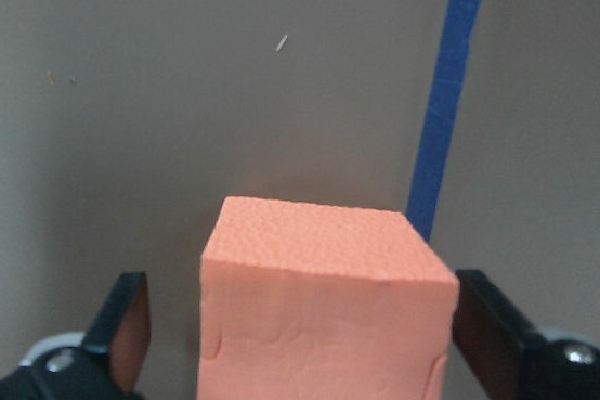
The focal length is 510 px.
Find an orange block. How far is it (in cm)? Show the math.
Location: (329, 300)
Opposite edges: (201, 310), (450, 319)
Size in pixels = √((450 - 201)² + (319 - 310)²) = 249 px
True size ≈ 5.7 cm
Depth = focal length · true size / size in pixels = 510 · 5.7 / 249 = 11.7 cm
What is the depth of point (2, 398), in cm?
9.8
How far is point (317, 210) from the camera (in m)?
0.164
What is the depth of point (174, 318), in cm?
18.1
